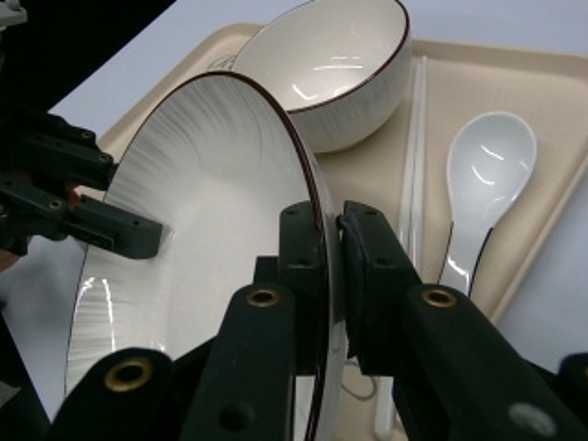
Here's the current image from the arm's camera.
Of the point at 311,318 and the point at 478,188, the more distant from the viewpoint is the point at 478,188.
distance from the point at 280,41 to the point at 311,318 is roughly 25.0 cm
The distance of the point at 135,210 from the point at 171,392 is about 17.4 cm.
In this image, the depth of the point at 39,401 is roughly 26.3 cm.
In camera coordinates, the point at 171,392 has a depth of 5.6 cm.
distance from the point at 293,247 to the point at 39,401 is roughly 27.1 cm
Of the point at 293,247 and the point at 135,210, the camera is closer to the point at 293,247.
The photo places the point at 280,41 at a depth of 28.2 cm.
